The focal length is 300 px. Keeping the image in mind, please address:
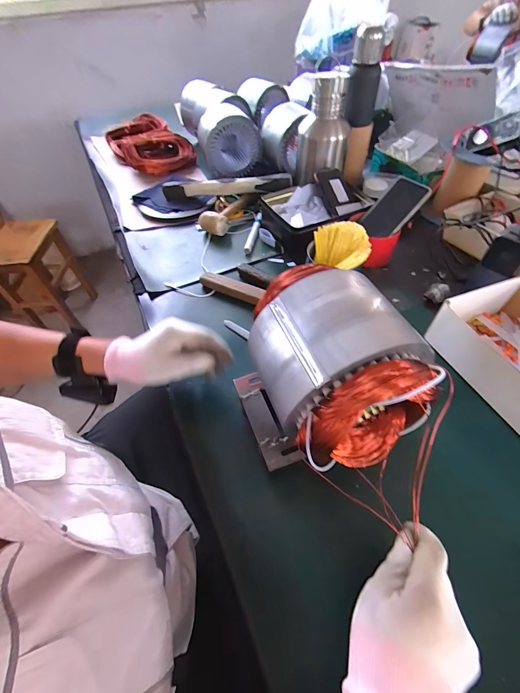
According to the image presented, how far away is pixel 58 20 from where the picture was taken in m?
1.303

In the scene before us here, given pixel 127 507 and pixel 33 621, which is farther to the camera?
pixel 127 507

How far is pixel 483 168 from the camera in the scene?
648 millimetres

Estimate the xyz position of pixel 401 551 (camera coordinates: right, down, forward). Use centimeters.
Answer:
(12.4, 18.0, 26.7)

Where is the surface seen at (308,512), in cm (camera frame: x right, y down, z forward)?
(7.0, 23.9, 44.0)

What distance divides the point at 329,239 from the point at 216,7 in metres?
1.345

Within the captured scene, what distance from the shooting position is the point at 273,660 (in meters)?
0.359

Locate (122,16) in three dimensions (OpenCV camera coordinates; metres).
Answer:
(-0.530, -1.272, 1.172)

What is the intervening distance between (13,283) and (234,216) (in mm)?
1211

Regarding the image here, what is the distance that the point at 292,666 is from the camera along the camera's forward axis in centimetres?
35.2

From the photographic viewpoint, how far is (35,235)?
1.309 meters

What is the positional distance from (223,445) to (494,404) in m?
0.379

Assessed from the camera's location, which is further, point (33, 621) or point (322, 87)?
point (322, 87)

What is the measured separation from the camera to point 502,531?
355 millimetres

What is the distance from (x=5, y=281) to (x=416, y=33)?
258.1 cm

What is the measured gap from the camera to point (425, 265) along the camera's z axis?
2.031 ft

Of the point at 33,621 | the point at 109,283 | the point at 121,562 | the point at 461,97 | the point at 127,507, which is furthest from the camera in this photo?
the point at 109,283

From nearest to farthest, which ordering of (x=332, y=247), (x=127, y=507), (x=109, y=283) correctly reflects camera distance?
(x=127, y=507)
(x=332, y=247)
(x=109, y=283)

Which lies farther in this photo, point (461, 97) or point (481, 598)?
point (461, 97)

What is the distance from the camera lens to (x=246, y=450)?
461 millimetres

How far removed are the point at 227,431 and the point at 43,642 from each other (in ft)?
0.968

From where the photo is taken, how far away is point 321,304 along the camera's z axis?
26.9 cm

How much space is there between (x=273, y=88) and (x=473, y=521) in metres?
1.113
